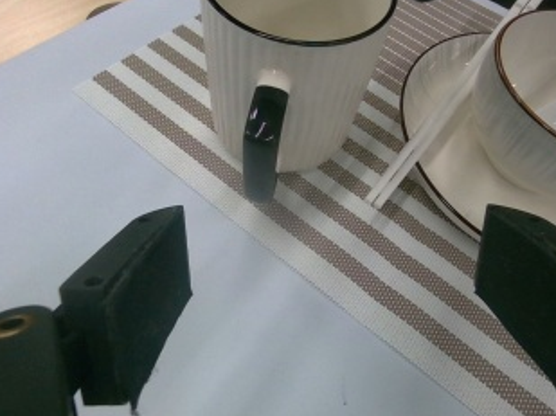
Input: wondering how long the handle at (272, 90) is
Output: I'd guess 0.055 metres.
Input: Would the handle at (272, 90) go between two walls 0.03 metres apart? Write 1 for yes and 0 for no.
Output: 1
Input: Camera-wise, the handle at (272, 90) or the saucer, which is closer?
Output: Closer: the handle
